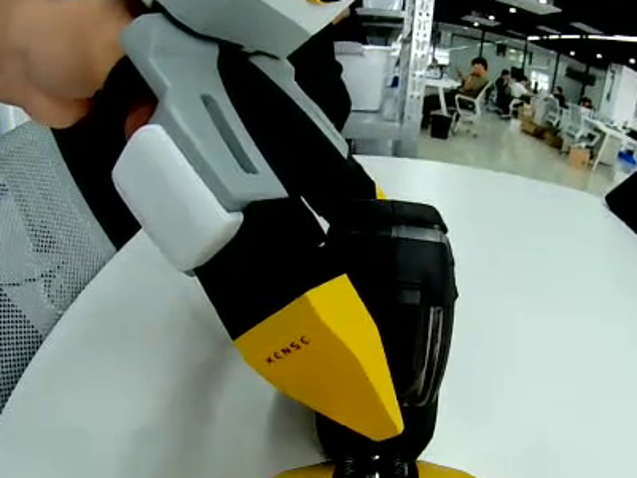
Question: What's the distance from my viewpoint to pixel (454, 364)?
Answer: The camera is 6.5 inches from pixel (454, 364).

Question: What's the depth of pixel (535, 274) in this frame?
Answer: Close to 9.2 inches.

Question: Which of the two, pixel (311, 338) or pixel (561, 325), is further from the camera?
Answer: Looks like pixel (561, 325).

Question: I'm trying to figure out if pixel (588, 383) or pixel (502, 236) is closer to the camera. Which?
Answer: Going with pixel (588, 383).

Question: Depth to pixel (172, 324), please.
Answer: About 7.9 inches from the camera.

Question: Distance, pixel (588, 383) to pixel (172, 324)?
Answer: Just about 10.3 inches.

